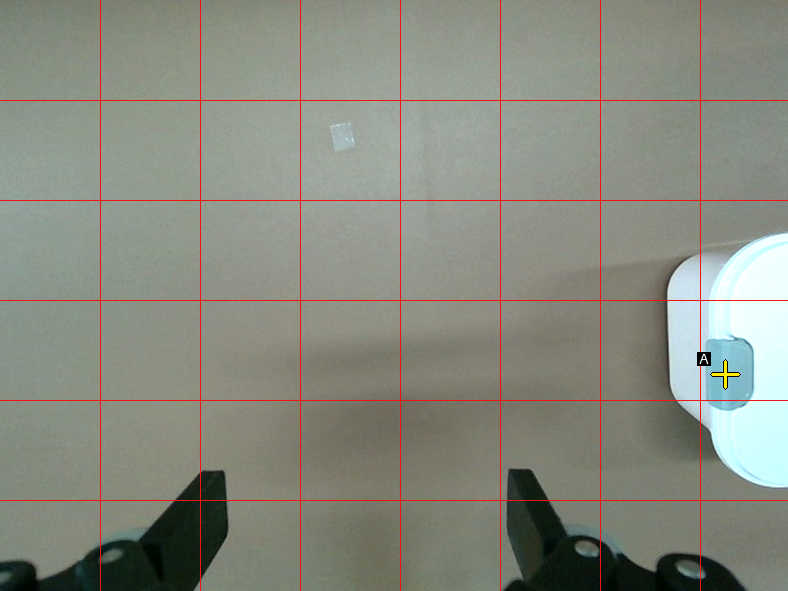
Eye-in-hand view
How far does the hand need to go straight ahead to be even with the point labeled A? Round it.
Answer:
26 centimeters
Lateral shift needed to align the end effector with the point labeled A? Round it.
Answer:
31 centimeters right
